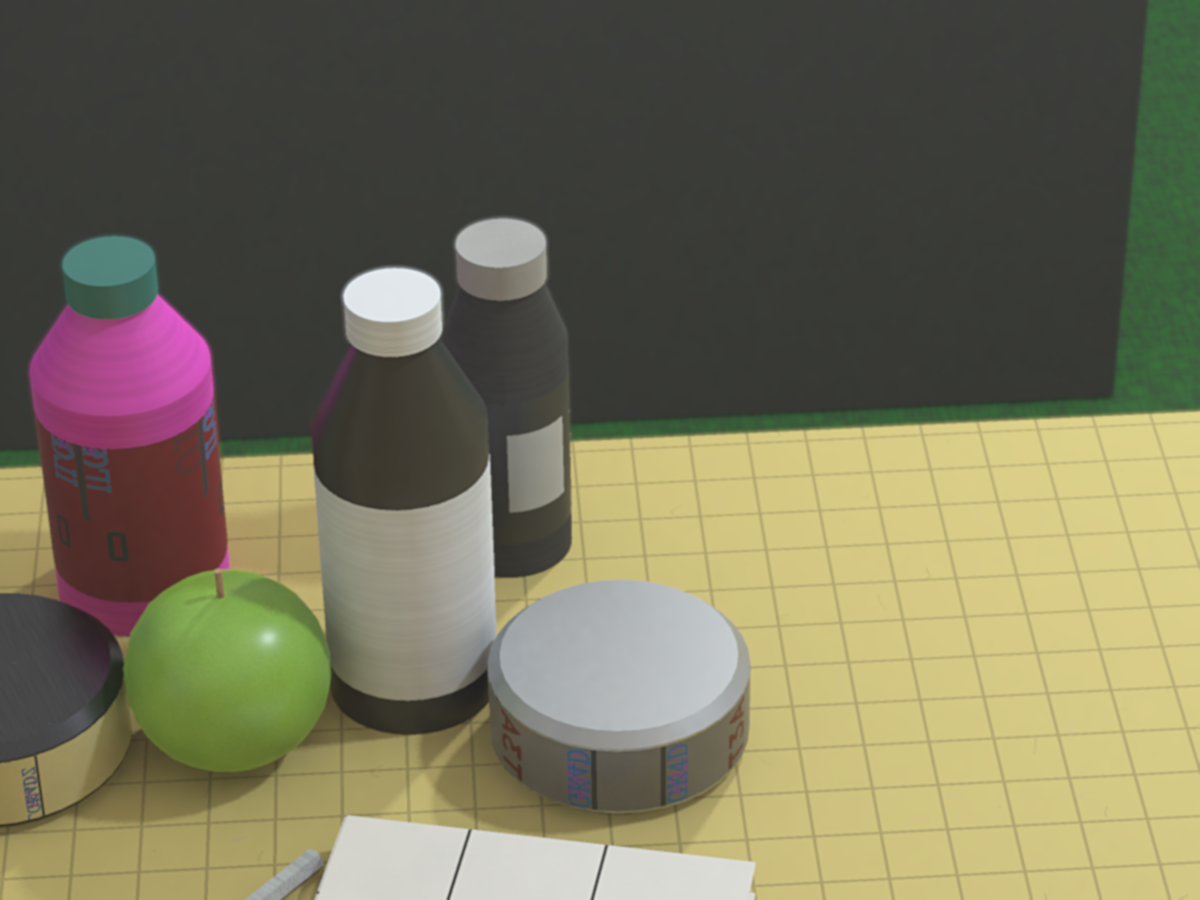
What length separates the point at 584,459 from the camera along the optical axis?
1.29m

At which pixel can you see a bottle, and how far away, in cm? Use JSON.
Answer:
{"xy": [126, 438], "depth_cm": 116.5}

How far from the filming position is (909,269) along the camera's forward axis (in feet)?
8.49

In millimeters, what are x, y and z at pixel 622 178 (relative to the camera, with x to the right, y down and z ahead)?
(16, -193, 2527)

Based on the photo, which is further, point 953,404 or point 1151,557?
point 953,404

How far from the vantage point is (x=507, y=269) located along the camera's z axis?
46.09 inches

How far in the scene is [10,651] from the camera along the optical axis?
3.783 feet

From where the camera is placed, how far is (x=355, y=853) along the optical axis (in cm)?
110.4

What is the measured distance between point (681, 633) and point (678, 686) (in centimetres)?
2.7

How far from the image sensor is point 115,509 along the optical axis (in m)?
1.18

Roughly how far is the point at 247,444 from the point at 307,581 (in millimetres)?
1410

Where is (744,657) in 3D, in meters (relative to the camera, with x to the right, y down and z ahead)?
(0.047, 0.067, 1.149)

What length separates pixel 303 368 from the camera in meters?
2.60

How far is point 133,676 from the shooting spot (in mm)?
1134

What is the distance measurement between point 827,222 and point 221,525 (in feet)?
4.55

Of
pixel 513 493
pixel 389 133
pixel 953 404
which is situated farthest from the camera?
pixel 953 404

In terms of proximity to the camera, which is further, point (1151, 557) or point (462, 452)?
point (1151, 557)

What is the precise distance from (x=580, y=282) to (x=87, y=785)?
4.799ft
